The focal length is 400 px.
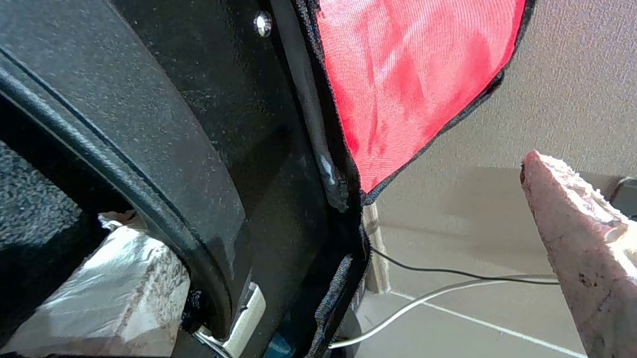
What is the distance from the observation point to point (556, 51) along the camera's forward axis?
295 millimetres

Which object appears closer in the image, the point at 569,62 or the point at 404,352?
the point at 569,62

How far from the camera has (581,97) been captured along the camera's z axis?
312 millimetres

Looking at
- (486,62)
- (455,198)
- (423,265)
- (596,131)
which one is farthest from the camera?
(423,265)

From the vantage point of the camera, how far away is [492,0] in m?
0.226

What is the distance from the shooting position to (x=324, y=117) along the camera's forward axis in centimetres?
19.7

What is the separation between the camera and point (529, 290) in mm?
552

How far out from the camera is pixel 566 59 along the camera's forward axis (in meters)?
0.295

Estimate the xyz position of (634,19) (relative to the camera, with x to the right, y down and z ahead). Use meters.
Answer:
(0.208, -0.106, 0.255)

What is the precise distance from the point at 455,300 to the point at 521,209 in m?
0.292

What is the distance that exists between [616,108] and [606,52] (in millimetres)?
53

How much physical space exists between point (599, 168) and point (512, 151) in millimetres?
76

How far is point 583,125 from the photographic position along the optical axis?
0.327 meters

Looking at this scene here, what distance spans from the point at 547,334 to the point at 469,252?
216 millimetres

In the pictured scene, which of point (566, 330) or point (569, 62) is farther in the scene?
point (566, 330)

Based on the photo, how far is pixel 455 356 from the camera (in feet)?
2.089

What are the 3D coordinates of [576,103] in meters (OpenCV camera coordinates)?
(0.210, -0.062, 0.317)

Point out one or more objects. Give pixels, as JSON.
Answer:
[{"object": "case handle", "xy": [124, 181]}]
